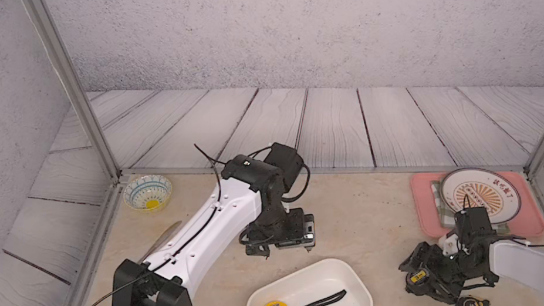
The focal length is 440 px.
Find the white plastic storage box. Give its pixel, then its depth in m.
(329, 297), 0.978 m
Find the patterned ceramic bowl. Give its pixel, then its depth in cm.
(142, 192), 116.3 cm
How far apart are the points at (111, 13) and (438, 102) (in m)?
0.79
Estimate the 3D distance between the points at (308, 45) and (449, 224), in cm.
54.7
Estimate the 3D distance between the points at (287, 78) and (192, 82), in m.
0.23
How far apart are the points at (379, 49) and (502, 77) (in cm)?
31.3
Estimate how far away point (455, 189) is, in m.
1.17
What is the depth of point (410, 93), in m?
1.10
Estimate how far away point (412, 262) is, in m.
0.90
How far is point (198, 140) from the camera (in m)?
1.21
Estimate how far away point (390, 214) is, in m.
1.14
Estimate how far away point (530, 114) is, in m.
1.14
